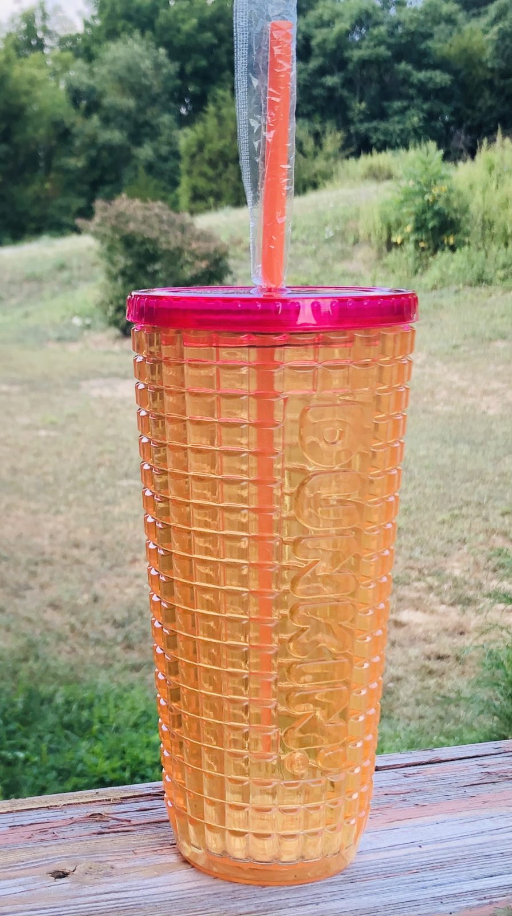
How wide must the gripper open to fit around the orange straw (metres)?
0.008
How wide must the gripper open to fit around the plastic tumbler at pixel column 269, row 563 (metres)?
0.084
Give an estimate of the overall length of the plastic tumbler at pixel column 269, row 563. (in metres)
0.209
